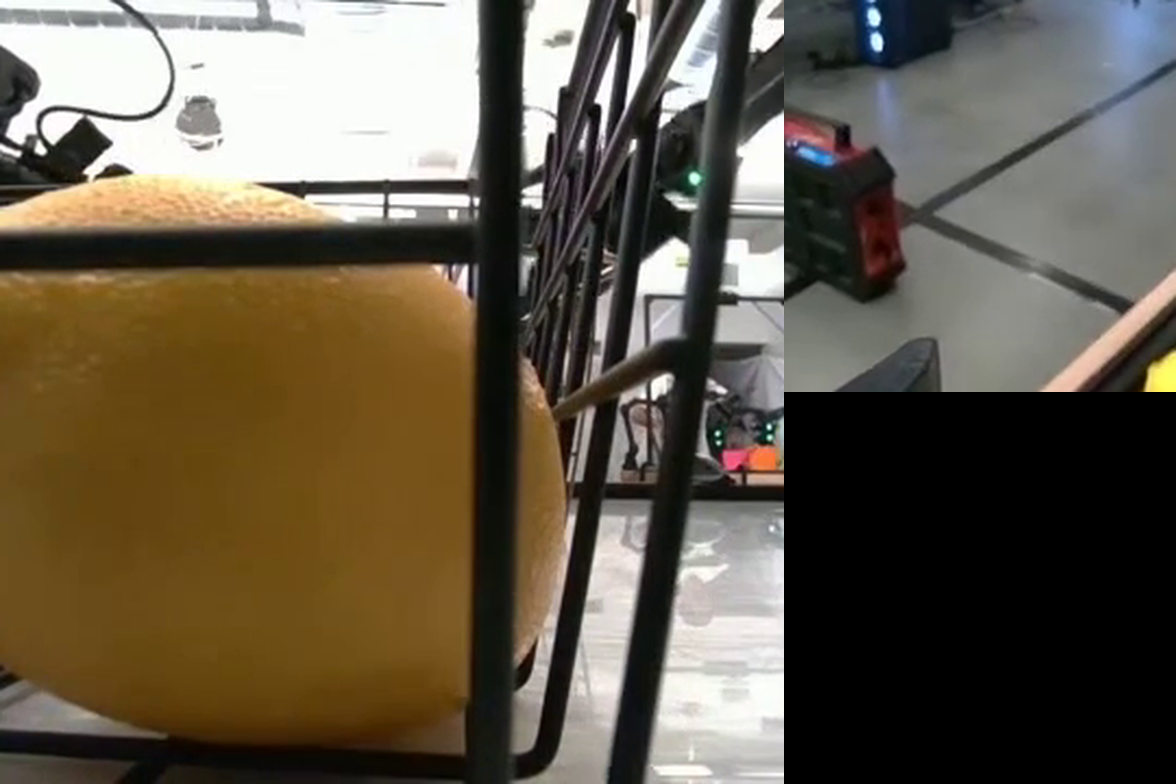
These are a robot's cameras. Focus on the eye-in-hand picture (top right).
depth at the wooden rail at pixel (1168,300):
0.4 meters
the point at (980,244) depth:
2.1 meters
the point at (799,158)/the point at (969,17) farther from lens:
the point at (969,17)
depth at the point at (954,292):
1.9 meters
the point at (862,179) z distance from camera:
1.7 meters
lens-to-point at (950,284) distance:
1.9 meters
the point at (1065,223) z-depth:
2.2 meters
Euclidean distance the point at (1065,223) to the wooden rail at pixel (1168,300):
1.7 meters
